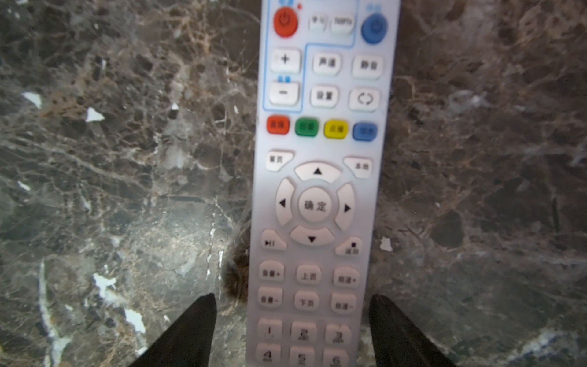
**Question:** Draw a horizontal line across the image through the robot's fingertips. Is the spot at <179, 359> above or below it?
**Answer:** The spot at <179, 359> appears below the robot's fingertips in the image.

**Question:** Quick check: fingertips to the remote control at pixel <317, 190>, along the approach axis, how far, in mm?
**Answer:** Still 7 millimeters.

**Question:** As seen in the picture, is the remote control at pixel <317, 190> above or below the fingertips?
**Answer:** In the picture, the remote control at pixel <317, 190> is above the fingertips.

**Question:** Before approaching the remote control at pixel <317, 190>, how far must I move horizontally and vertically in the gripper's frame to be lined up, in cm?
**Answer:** You'd move 1.1 centimeters right and 5.3 centimeters up.

